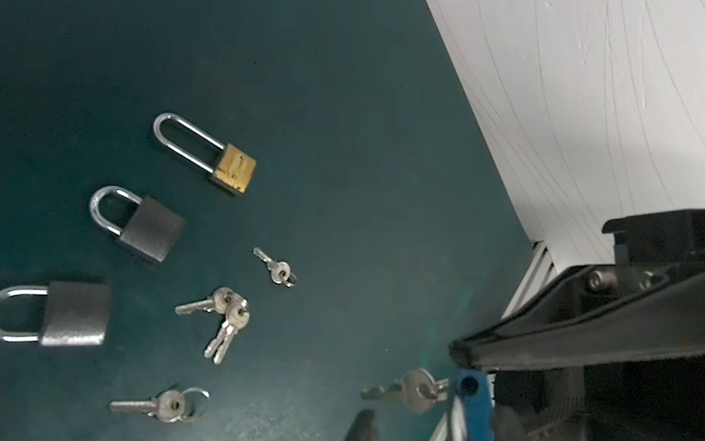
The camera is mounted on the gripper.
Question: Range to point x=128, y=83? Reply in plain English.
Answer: About 32.9 cm from the camera.

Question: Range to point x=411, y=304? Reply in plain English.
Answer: About 46.7 cm from the camera.

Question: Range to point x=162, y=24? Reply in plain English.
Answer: About 35.4 cm from the camera.

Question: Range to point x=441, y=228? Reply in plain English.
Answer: About 53.5 cm from the camera.

